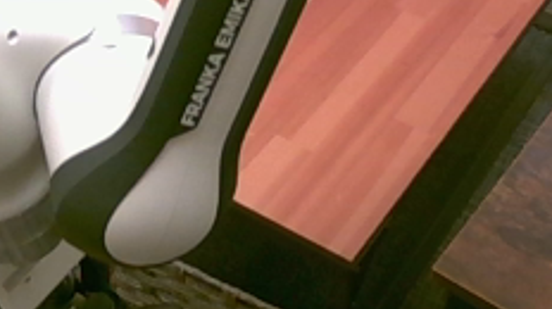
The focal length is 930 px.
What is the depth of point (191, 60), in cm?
45.7
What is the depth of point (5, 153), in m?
0.534
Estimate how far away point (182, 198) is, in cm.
49.5
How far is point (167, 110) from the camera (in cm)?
46.9
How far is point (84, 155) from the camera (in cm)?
49.3
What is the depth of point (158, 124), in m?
0.472
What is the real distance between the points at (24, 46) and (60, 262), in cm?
20.9
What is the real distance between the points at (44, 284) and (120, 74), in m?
0.221
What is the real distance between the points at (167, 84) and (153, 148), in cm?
3.6
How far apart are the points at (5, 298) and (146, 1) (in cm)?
22.9
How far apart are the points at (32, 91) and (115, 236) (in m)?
0.106
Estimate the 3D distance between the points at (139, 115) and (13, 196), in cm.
13.5
